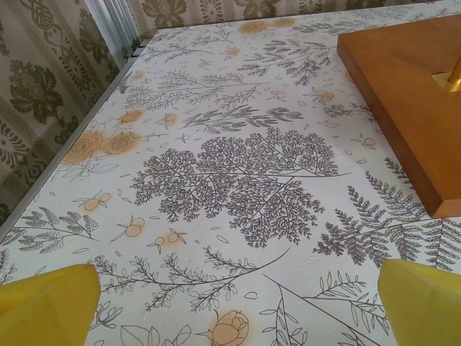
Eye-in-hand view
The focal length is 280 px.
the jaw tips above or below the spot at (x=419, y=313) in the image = above
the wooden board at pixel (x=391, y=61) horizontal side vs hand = right
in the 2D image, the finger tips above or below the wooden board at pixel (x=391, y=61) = below
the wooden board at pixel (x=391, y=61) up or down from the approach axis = up
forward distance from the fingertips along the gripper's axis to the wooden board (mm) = 191
